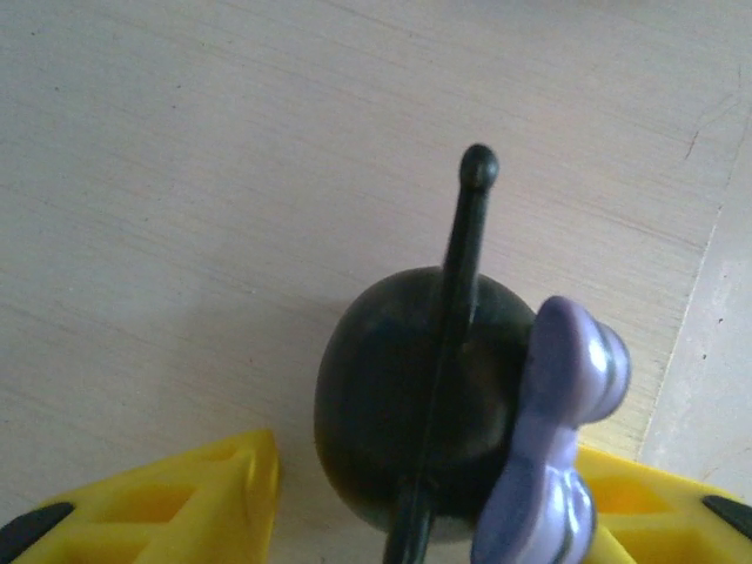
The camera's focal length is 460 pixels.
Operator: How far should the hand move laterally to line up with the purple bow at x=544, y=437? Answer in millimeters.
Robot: right by 17 mm
